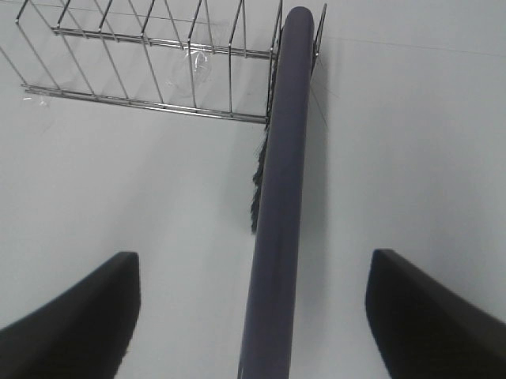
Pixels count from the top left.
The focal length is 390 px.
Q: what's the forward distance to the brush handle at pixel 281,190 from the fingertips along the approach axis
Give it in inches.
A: Around 6.0 inches to go.
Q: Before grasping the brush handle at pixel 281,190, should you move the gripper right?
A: Yes.
